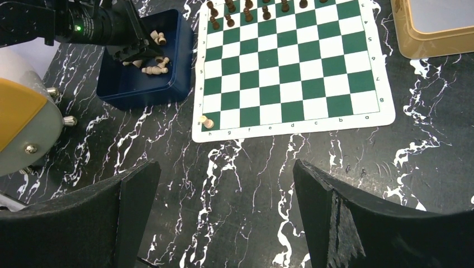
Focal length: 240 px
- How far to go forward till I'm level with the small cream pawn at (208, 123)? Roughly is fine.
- Approximately 22 cm.
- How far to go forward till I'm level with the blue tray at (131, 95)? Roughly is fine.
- Approximately 28 cm.
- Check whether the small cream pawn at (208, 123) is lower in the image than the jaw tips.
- No.
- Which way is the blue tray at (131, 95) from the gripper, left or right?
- Left.
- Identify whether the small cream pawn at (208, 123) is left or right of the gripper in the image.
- Left.
